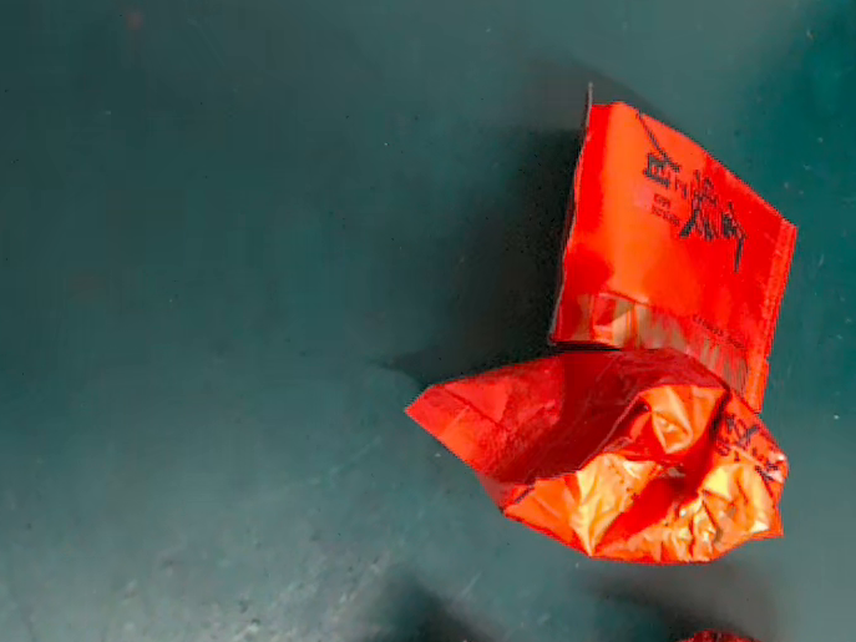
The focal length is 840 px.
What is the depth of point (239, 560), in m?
0.175
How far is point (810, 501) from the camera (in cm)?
26.4
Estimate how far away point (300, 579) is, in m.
0.182
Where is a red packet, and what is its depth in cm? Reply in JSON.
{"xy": [617, 449], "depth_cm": 16.8}
